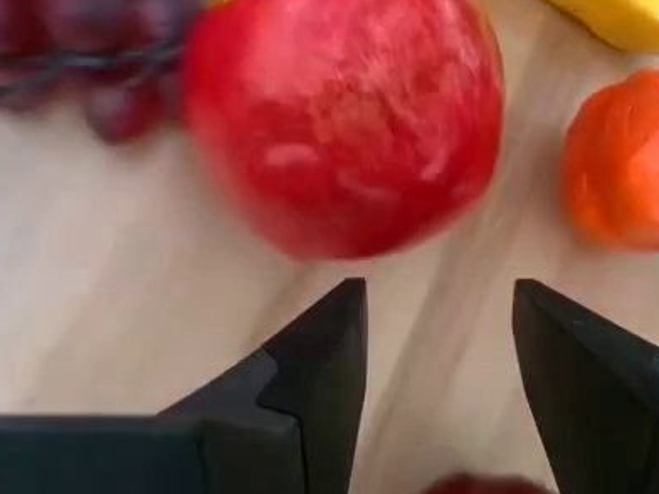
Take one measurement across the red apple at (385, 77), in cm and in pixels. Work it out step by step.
Actual size: about 6.6 cm
Edge pixels: (230, 188), (476, 13)
Size in pixels = sqrt((476 - 230)^2 + (188 - 13)^2) = 302 px
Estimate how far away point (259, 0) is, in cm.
10.8
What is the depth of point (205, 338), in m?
0.16
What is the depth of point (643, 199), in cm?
15.7
